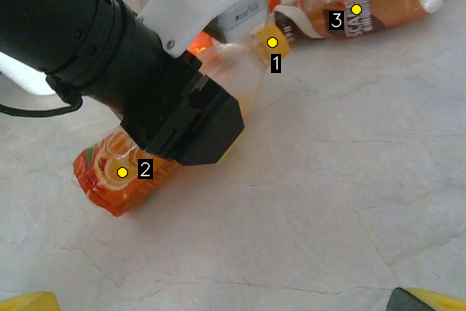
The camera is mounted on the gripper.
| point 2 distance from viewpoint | 26cm |
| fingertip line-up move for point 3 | 11cm to the right, 8cm up |
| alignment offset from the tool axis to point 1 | 4cm to the right, 6cm up |
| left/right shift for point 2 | 8cm to the left |
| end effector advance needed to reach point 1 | 21cm |
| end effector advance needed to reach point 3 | 24cm |
